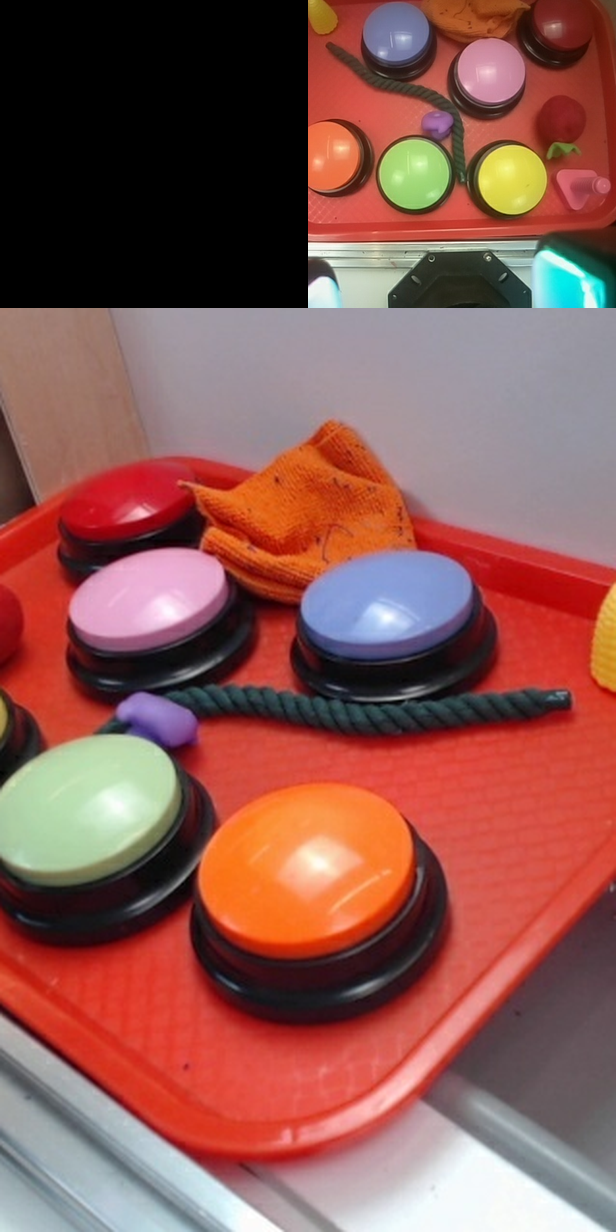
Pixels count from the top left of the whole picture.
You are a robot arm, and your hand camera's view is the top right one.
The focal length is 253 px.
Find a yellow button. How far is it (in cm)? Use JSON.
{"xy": [511, 178], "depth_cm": 24.8}
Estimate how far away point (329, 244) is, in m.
0.29
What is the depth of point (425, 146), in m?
0.25
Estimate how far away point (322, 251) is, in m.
0.29
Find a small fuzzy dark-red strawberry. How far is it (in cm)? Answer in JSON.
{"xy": [562, 118], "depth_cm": 24.4}
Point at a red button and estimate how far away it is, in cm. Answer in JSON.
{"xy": [563, 23], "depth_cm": 25.3}
